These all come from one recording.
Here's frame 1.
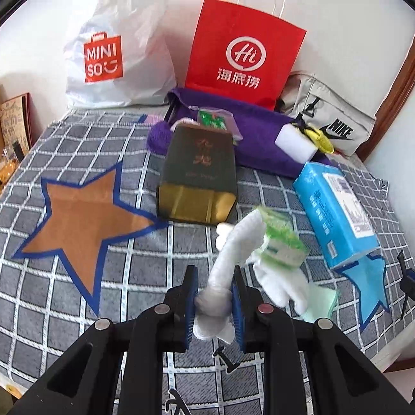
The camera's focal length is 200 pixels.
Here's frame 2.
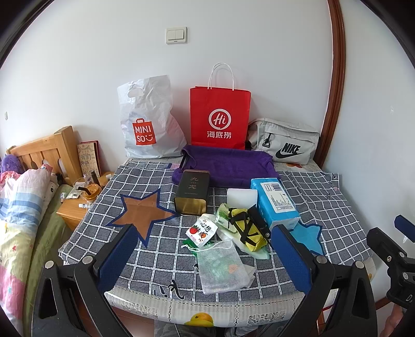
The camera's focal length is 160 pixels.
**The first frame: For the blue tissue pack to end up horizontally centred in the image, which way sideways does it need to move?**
left

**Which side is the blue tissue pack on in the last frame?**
right

